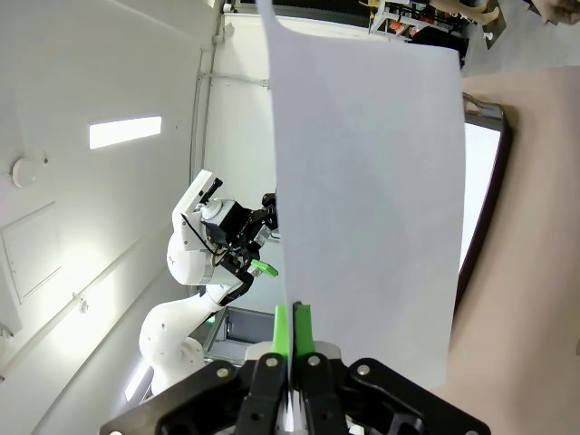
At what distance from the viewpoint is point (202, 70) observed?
356.8cm

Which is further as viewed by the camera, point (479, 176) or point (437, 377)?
point (479, 176)

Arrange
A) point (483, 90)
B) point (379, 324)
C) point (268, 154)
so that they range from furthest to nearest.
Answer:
point (268, 154) → point (483, 90) → point (379, 324)

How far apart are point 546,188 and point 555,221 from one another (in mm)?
40

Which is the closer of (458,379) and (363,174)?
(363,174)

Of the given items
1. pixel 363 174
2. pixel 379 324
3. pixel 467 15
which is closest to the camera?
pixel 363 174

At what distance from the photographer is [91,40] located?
1755 millimetres

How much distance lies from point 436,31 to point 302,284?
262.1 centimetres

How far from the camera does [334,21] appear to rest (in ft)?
10.683

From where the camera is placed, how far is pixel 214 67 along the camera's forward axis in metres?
3.733

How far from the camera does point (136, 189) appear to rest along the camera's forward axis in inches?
112.39

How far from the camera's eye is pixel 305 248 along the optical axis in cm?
15.6

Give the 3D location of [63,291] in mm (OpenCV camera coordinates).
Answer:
(-1695, 495, 1996)

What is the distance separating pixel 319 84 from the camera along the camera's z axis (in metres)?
0.138

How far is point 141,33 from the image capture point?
89.60 inches

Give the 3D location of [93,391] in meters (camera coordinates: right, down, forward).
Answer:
(-1.823, 1.542, 2.355)

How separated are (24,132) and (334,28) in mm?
3284

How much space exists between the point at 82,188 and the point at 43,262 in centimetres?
64.3

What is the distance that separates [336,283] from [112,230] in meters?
2.885

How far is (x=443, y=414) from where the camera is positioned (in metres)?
0.079

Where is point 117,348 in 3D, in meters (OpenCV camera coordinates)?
(-1.710, 1.215, 2.752)

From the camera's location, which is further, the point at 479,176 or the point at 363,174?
the point at 479,176

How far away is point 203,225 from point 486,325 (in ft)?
1.475
